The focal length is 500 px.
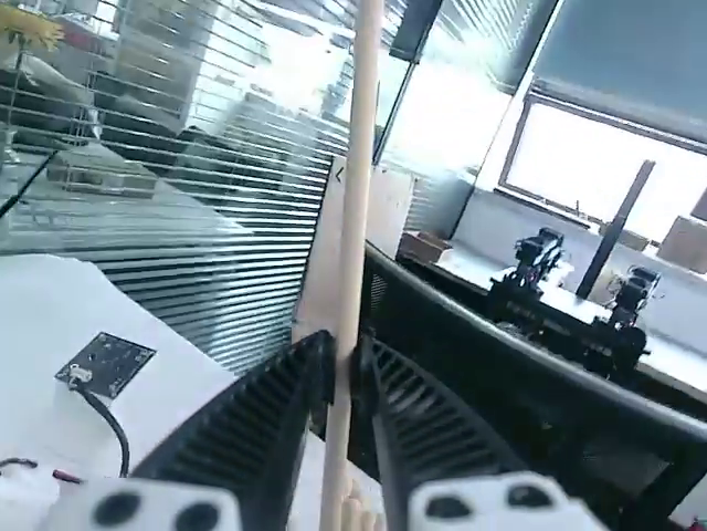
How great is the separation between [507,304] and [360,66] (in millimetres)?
1069

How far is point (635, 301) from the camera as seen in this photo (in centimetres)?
96.1

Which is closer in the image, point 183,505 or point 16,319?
point 183,505

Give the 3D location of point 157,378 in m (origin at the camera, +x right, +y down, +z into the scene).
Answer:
(-0.238, 0.130, 0.577)

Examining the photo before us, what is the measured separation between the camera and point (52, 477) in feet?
1.32

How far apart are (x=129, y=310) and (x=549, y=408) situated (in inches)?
22.04

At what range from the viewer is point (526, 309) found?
1105 millimetres

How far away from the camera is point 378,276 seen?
2.025ft

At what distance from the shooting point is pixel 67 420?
468mm

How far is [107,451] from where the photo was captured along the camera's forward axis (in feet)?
1.48

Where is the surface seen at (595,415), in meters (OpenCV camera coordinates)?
(0.236, 0.152, 0.509)

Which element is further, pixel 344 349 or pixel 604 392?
pixel 604 392

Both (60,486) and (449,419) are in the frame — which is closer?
(449,419)

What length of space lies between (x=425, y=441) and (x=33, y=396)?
0.52 m

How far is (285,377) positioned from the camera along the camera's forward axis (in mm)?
112

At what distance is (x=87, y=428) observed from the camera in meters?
0.47

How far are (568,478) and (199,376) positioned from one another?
0.45m
